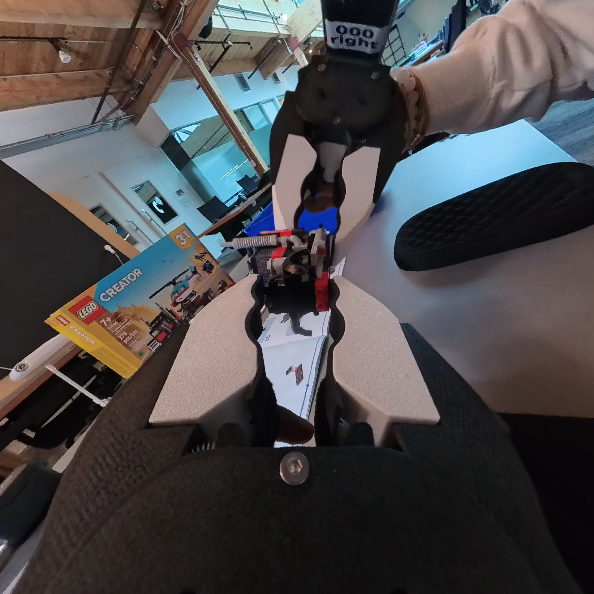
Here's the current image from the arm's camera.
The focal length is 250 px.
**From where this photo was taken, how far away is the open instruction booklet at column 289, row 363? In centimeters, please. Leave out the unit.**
28.6

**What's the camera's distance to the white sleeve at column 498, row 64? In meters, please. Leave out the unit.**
0.240

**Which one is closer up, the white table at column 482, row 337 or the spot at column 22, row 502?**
white table at column 482, row 337

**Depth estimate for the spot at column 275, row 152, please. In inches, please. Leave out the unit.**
7.5

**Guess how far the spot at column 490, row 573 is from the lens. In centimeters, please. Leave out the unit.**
3.8

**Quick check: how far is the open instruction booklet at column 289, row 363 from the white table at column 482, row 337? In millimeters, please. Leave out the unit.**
184

